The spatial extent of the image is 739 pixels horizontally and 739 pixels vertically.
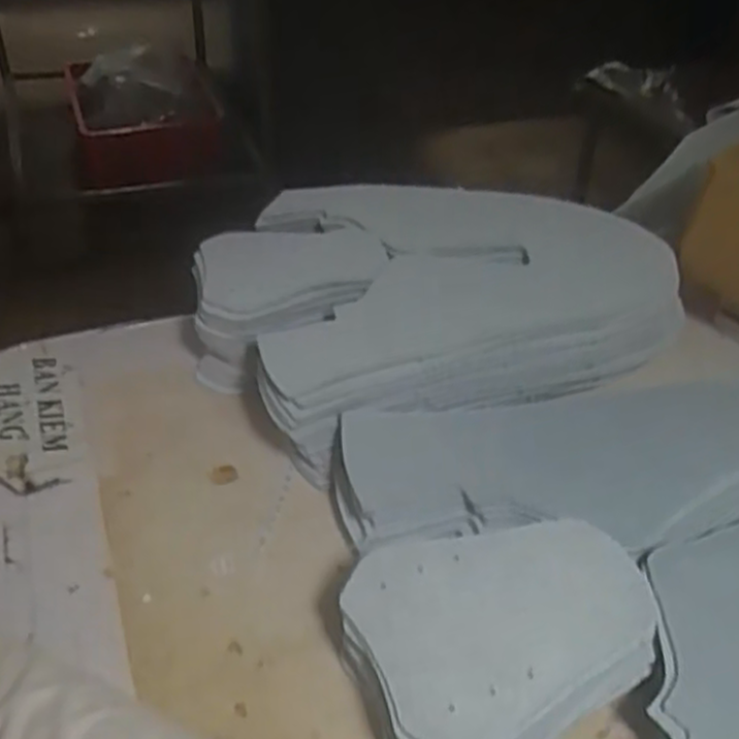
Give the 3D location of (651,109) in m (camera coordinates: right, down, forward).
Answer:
(0.522, -0.479, 1.530)

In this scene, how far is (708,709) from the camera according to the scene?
11.72 inches

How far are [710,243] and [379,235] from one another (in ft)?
0.644

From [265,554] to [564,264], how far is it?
24.6 centimetres

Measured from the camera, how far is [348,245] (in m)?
0.489

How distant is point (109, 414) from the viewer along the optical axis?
44.6 centimetres

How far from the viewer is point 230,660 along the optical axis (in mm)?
336

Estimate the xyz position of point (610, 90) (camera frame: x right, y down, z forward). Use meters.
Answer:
(0.424, -0.490, 1.456)

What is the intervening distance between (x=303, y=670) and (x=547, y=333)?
217 mm

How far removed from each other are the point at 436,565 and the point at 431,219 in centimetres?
25.5

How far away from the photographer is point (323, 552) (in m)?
0.380

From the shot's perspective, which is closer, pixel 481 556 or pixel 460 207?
pixel 481 556

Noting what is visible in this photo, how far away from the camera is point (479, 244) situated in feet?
1.653

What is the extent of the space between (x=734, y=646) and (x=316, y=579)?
0.177 meters

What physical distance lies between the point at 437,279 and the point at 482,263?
0.126ft

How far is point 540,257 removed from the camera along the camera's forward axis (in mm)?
494

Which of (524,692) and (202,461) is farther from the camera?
(202,461)

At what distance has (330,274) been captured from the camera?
46.6 cm

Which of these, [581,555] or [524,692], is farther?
[581,555]

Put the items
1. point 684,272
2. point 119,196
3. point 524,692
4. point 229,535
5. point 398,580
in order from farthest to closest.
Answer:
point 119,196 > point 684,272 > point 229,535 > point 398,580 > point 524,692

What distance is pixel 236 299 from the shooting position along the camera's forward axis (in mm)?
448

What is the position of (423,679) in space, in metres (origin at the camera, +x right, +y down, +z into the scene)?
(0.020, 0.113, 0.291)

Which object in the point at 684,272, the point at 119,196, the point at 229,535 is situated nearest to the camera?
the point at 229,535
